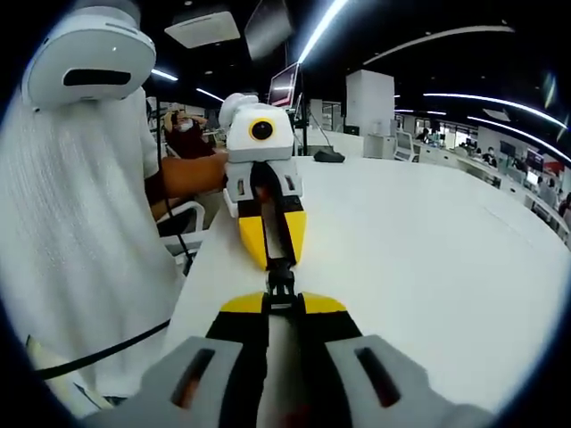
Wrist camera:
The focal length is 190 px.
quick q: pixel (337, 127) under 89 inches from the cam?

no

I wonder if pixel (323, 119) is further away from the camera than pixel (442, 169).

yes

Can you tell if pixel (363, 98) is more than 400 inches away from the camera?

no

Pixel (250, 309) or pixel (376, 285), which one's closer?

pixel (250, 309)

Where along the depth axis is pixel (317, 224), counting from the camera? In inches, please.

9.1 inches

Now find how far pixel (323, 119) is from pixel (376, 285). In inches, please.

253.4 inches

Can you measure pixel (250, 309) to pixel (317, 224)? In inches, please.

6.3 inches

